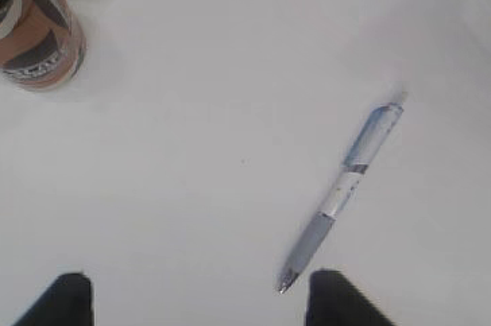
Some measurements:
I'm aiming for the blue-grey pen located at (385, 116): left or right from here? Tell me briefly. The answer is right.
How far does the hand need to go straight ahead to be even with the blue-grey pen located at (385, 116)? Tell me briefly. 297 mm more.
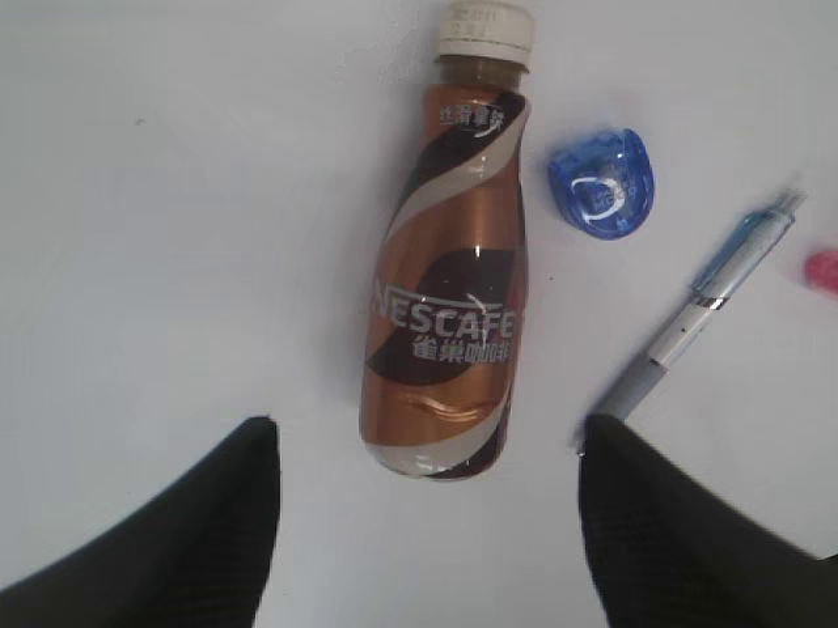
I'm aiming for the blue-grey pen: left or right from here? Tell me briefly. The answer is right.
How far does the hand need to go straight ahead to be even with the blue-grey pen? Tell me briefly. 165 mm more.
